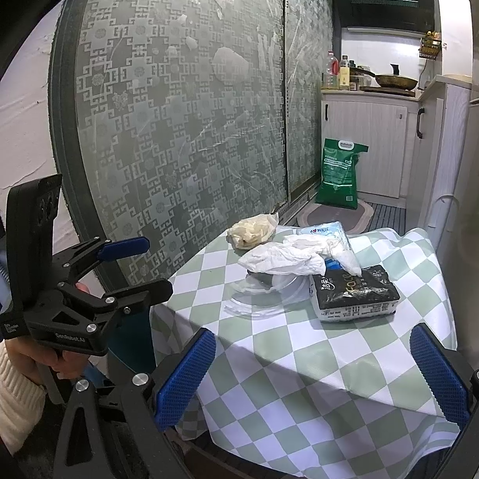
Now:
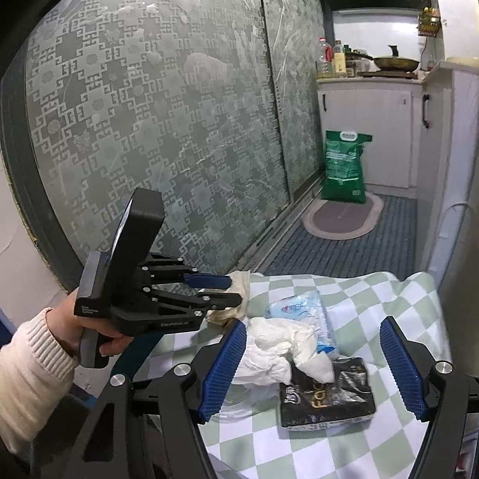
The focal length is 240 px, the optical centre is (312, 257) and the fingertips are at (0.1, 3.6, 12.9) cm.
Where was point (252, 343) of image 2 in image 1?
[289, 245]
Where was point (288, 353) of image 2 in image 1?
[322, 253]
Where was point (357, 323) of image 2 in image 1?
[372, 249]
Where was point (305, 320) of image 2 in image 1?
[331, 239]
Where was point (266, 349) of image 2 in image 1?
[302, 249]
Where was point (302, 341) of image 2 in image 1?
[334, 243]
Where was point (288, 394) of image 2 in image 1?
[324, 283]
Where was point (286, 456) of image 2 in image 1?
[322, 342]
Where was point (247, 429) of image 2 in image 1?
[281, 323]
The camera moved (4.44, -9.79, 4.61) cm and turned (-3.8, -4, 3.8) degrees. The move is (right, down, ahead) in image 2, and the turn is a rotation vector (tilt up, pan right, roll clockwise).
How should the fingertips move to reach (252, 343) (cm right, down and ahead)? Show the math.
Match in image 1: (289, 245)
Lens distortion: small
Corrected for the turn = (289, 245) rotated by (3.8, 4, -3.8) degrees = (304, 230)
Shift in y = 230 - 343 = -113 px
Pixels from centre = 230 - 257 = -27 px
Depth = (focal length * move down - pixels from centre * move ahead) / shift = (240 * (-9.79) - (-27) * 4.61) / (-113) = (-2349.6 - (-124.47)) / (-113) = -2225.13 / (-113) = 19.7 cm
Right of the camera ~ -5.3 cm
Down from the camera ~ 7.6 cm
Offset = (right, down, depth) - fingertips = (-5.3, 7.6, 19.7) - (0.1, 3.6, 12.9) = (-5.4, 4.0, 6.8) cm
Is that point where the fingertips would close? no
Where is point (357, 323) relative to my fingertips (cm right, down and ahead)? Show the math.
Match in image 1: (372, 249)
Lens distortion: small
Corrected for the turn = (372, 249) rotated by (3.8, 4, -3.8) degrees = (389, 228)
Shift in y = 228 - 323 = -95 px
Pixels from centre = 228 - 257 = -29 px
Depth = (focal length * move down - pixels from centre * move ahead) / shift = (240 * (-9.79) - (-29) * 4.61) / (-95) = (-2349.6 - (-133.69)) / (-95) = -2215.91 / (-95) = 23.3 cm
Right of the camera ~ 4.6 cm
Down from the camera ~ 6.7 cm
Offset = (right, down, depth) - fingertips = (4.6, 6.7, 23.3) - (0.1, 3.6, 12.9) = (4.5, 3.1, 10.4) cm
Is that point where the fingertips would close? no
